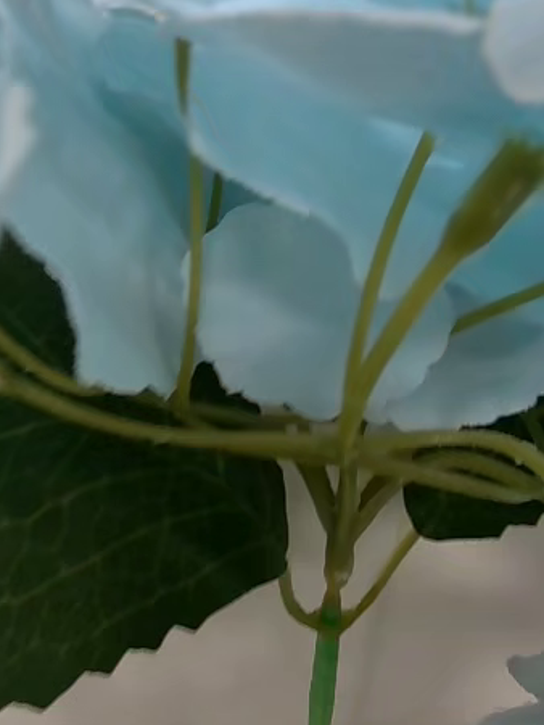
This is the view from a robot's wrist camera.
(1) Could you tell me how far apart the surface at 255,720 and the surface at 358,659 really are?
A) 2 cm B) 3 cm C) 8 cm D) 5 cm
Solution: B
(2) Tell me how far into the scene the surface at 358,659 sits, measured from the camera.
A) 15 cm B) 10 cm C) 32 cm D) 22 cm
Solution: A
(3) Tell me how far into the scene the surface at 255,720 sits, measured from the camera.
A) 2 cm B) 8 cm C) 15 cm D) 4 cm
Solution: C
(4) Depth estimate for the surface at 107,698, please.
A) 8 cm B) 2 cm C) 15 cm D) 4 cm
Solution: C
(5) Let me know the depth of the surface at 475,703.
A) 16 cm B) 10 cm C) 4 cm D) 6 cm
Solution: A
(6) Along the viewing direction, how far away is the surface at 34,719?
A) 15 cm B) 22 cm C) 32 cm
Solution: A
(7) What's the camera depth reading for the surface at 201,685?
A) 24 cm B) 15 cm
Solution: B
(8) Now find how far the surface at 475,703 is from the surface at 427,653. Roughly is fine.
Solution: 2 cm
